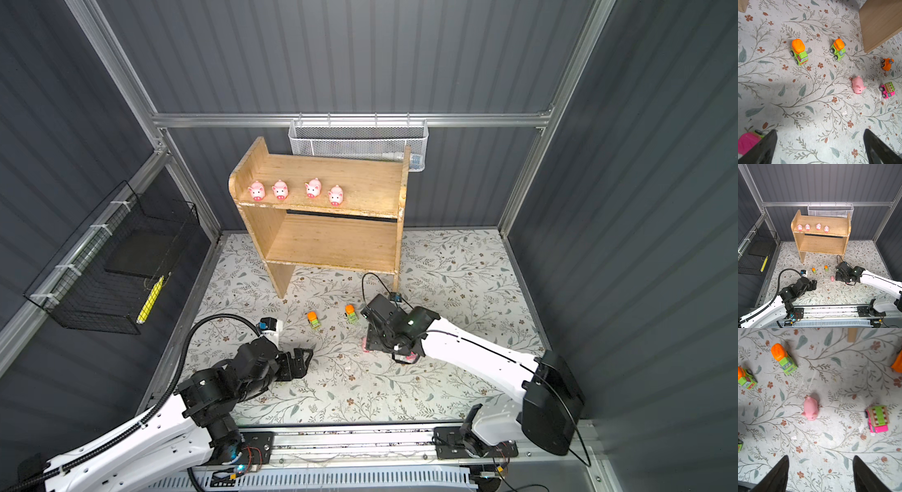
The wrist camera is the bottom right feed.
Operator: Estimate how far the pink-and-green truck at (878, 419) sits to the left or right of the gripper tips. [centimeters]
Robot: right 9.6 cm
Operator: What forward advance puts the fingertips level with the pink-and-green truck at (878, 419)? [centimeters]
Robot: 6.4 cm
